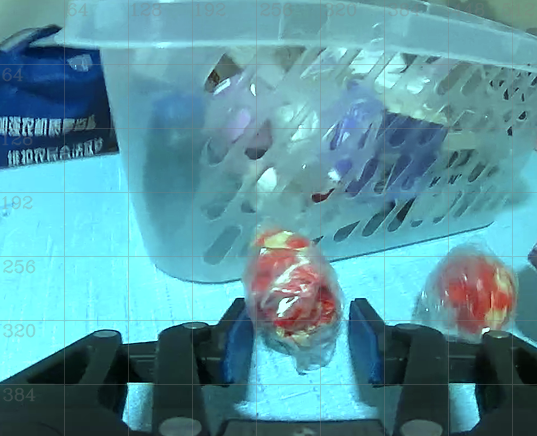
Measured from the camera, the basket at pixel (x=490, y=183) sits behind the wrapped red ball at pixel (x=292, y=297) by 0.086 meters.
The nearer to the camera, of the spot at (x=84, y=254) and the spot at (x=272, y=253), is the spot at (x=272, y=253).
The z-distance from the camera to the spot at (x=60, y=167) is 0.279 meters.
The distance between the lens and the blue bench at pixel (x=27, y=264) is 0.193 meters.
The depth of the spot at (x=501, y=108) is 0.183 meters.
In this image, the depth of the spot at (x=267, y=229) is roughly 0.183 meters.
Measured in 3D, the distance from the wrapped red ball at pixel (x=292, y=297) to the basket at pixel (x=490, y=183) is 0.163 meters.
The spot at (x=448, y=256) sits 0.170 meters from the camera.
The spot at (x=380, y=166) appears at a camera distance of 0.182 meters.
